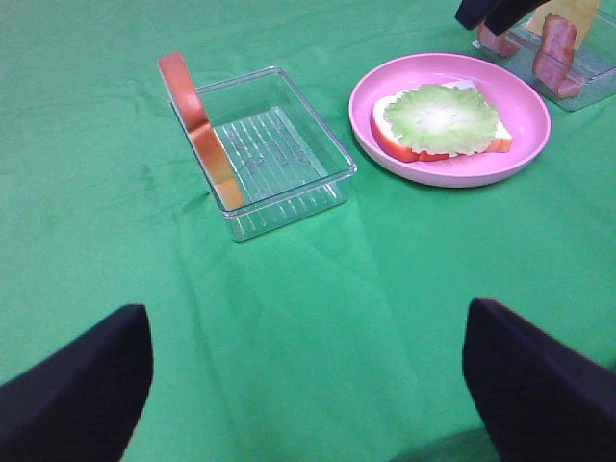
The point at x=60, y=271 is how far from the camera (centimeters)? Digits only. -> 43.0
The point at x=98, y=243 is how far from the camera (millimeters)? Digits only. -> 450
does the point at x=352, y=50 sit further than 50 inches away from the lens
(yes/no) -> no
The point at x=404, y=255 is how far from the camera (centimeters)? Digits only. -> 43.1
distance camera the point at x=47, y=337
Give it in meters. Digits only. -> 0.389
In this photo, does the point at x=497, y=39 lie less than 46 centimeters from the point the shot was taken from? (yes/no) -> no
